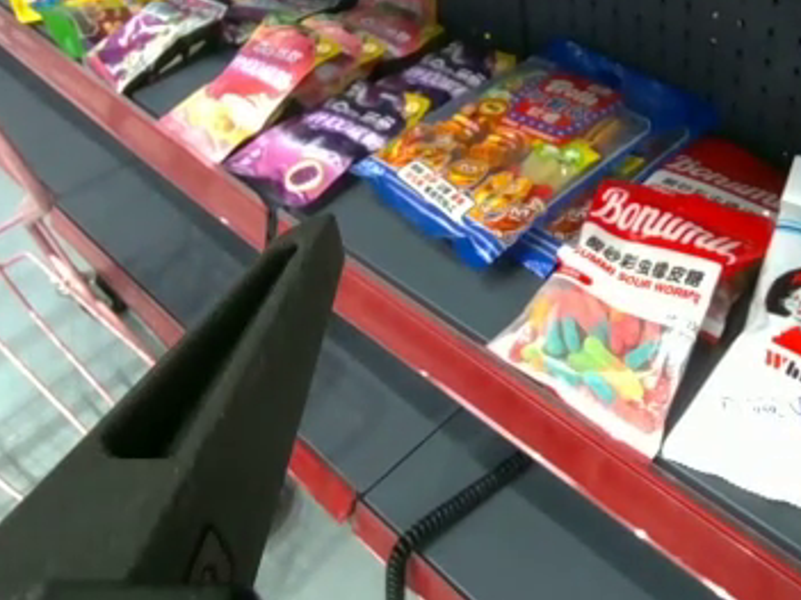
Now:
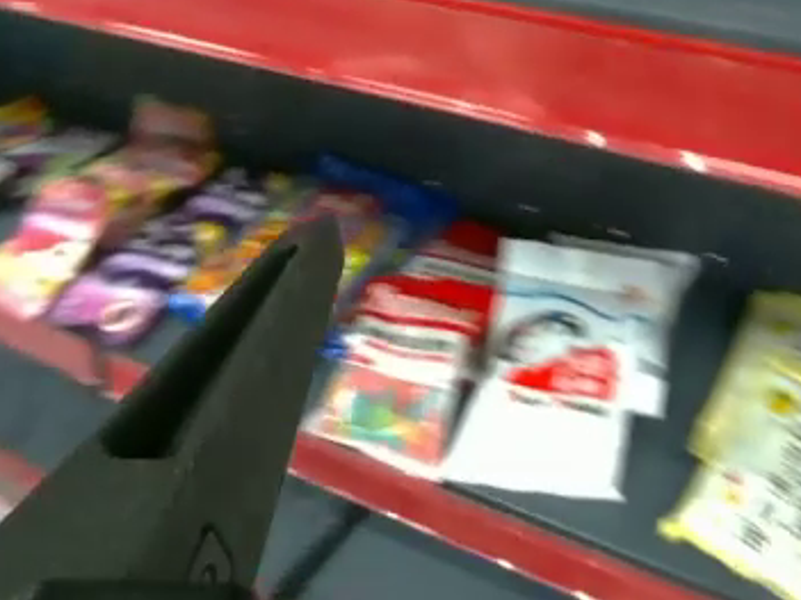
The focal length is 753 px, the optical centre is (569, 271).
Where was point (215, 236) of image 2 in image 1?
[419, 108]
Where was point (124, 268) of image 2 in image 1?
[318, 127]
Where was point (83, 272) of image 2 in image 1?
[275, 125]
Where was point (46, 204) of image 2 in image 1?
[256, 49]
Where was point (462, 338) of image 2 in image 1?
[717, 273]
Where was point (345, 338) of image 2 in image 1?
[560, 249]
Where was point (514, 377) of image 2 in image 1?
[787, 339]
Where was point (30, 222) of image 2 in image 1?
[236, 66]
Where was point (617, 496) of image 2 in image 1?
out of view
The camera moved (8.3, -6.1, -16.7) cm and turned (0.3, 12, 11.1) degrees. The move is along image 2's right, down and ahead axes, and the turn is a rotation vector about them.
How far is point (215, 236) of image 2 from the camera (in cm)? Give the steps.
Same point in image 1: (419, 108)
Lens distortion: small
With the camera's turn undone = (419, 108) rotated by (-0.3, -12, -11.1) degrees = (215, 151)
Shift in y = 151 - 236 = -85 px
Pixels from centre = 151 - 271 = -120 px
Depth = (focal length * move down - pixels from centre * move ahead) / shift = (753 * (-6.1) - (-120) * (-16.7)) / (-85) = (-4593.3 - 2004) / (-85) = -6597.3 / (-85) = 77.6 cm
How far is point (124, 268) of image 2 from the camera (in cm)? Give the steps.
Same point in image 1: (318, 127)
Lens distortion: small
With the camera's turn undone = (318, 127) rotated by (-0.3, -12, -11.1) degrees = (102, 189)
Shift in y = 189 - 268 = -79 px
Pixels from centre = 189 - 271 = -82 px
Depth = (focal length * move down - pixels from centre * move ahead) / shift = (753 * (-6.1) - (-82) * (-16.7)) / (-79) = (-4593.3 - 1369.4) / (-79) = -5962.7 / (-79) = 75.5 cm
